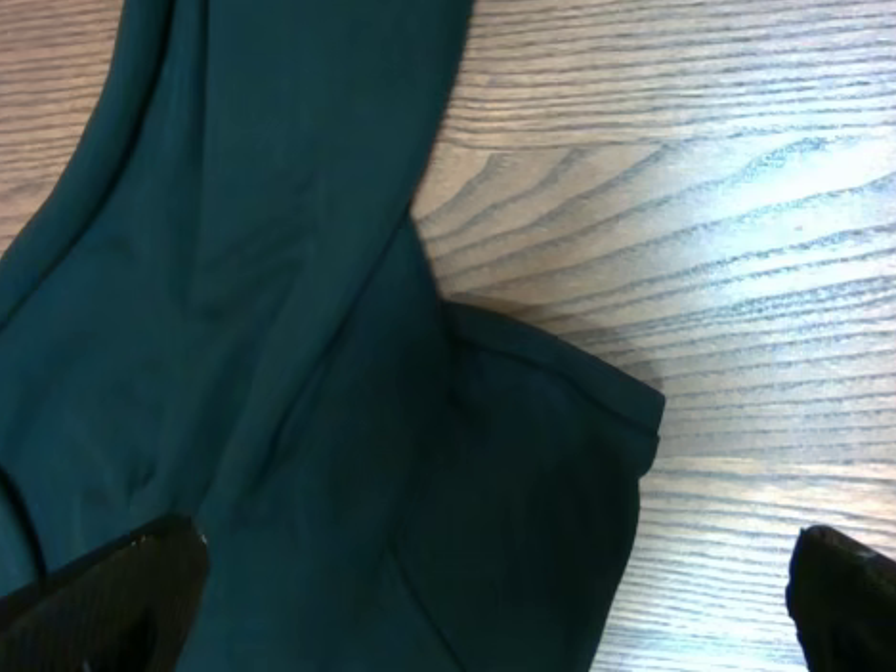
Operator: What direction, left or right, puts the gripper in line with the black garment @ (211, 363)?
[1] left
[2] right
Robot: 1
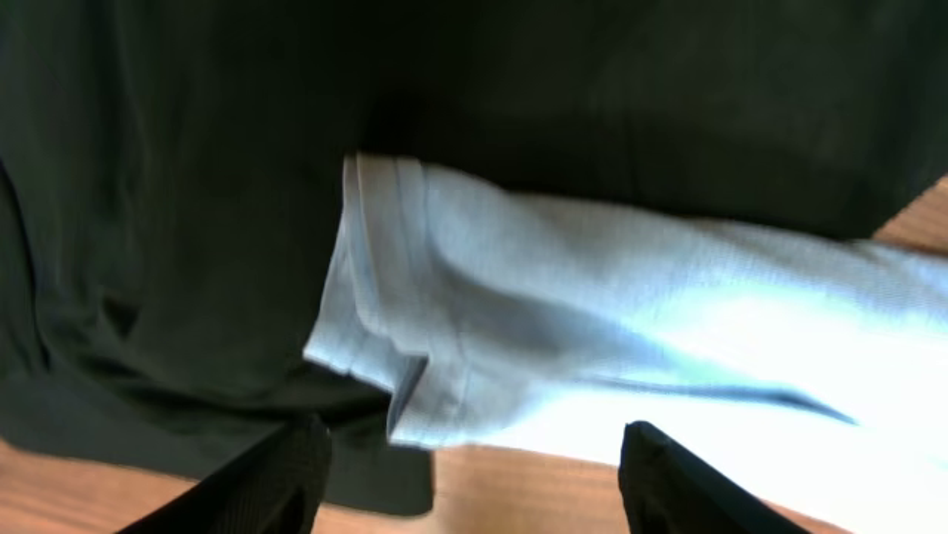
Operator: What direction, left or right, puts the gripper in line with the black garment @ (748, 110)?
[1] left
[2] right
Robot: 2
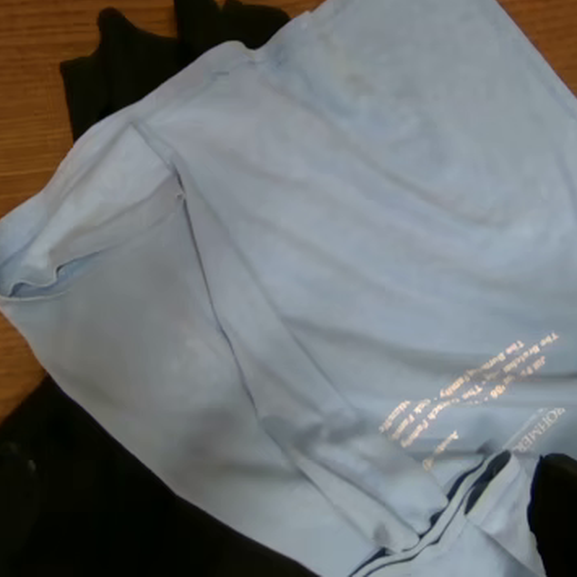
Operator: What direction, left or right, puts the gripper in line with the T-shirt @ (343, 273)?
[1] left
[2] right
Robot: 2
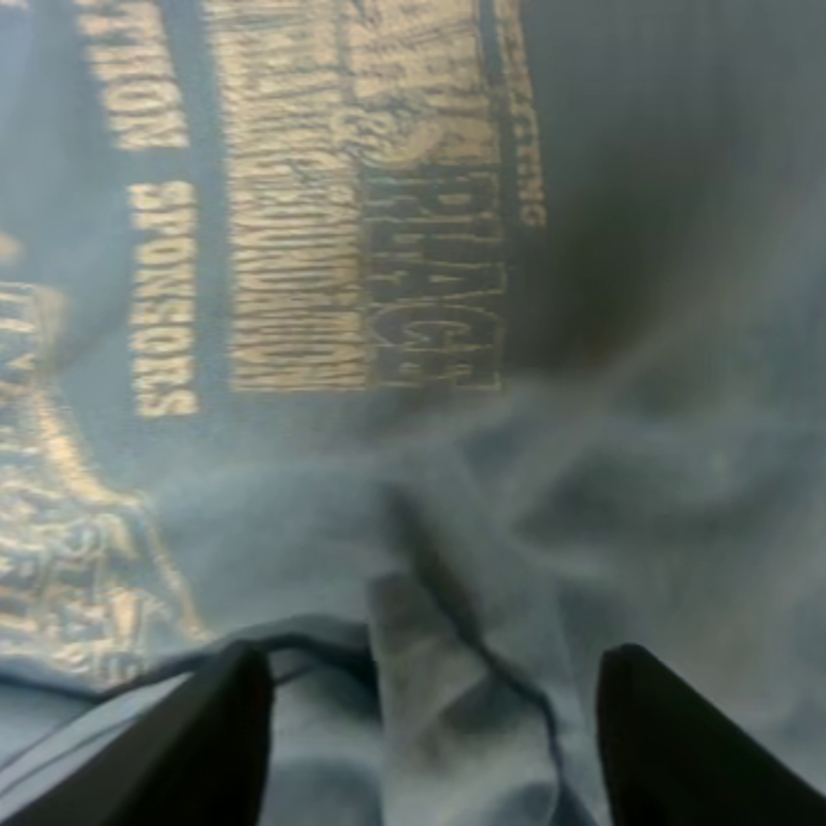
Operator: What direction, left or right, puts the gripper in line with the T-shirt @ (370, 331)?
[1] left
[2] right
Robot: 1
